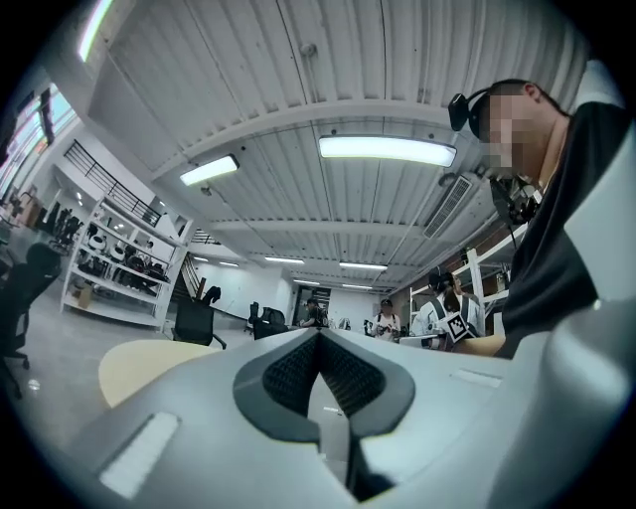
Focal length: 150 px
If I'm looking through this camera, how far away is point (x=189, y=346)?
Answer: 78.7 cm
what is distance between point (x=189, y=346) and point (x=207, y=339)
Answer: 84.5 cm
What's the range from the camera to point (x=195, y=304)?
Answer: 150.2 cm
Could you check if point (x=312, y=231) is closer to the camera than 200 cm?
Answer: no
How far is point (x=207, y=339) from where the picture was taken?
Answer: 143.1 cm
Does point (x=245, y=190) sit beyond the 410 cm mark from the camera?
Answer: no
